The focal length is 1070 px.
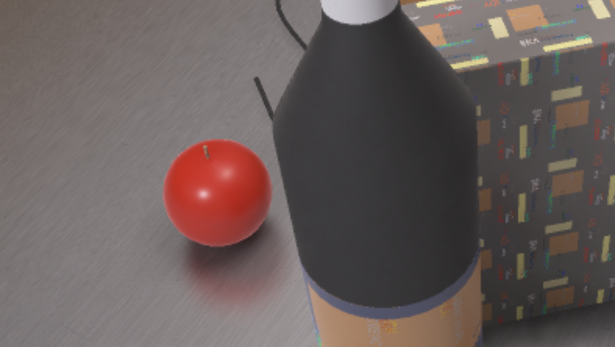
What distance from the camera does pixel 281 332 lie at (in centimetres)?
67.2

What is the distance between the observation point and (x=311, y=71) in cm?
42.7

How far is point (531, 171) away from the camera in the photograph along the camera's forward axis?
55.9 cm

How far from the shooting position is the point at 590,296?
2.124 ft

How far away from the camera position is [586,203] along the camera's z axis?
0.585 meters

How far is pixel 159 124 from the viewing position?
2.690 ft

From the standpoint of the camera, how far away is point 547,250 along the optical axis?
60.9 cm

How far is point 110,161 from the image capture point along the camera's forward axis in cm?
79.9
